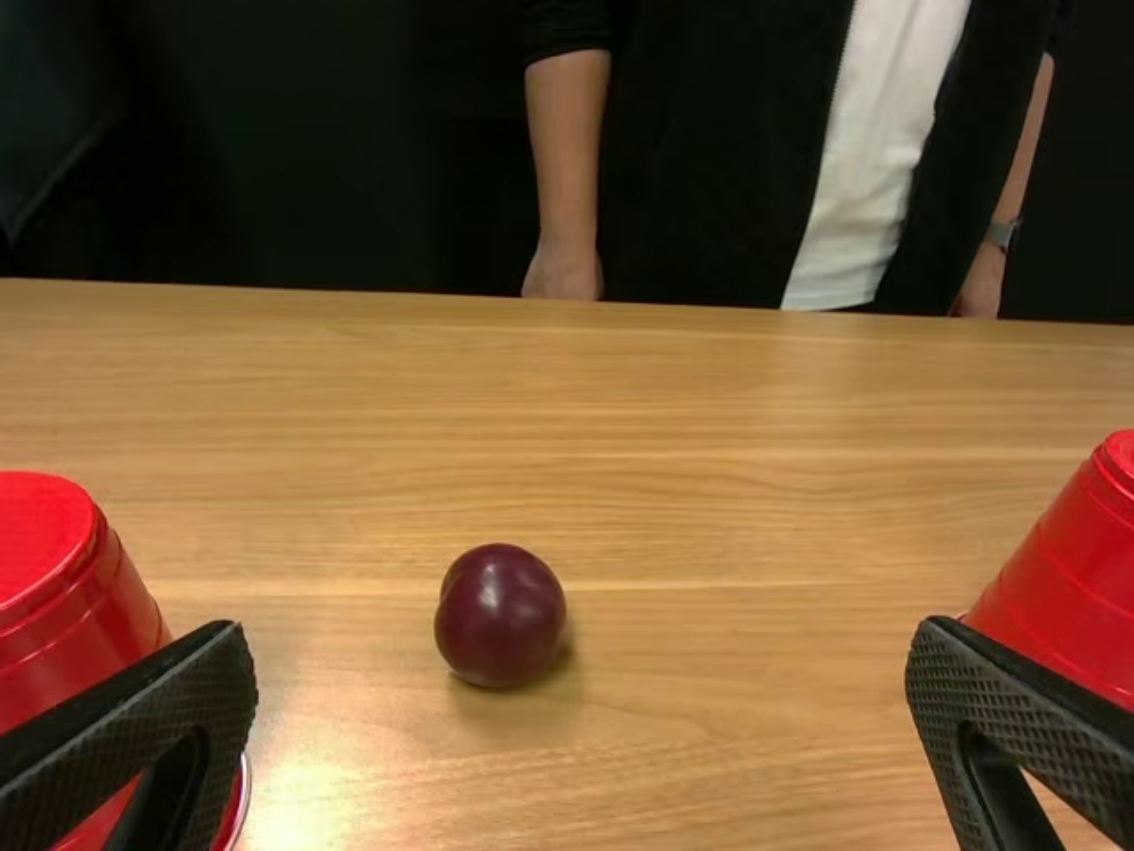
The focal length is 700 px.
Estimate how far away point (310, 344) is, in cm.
50.1
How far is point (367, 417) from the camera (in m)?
0.425
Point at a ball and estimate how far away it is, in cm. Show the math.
Position in the image: (500, 614)
Edge pixels: (500, 543), (500, 688)
Span in pixels = 688 − 543 = 145 px
Real span ≈ 5.3 cm
Distance from the camera = focal length × real span ÷ span in pixels = 700 × 5.3 ÷ 145 = 25.6 cm
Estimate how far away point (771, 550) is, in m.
0.351
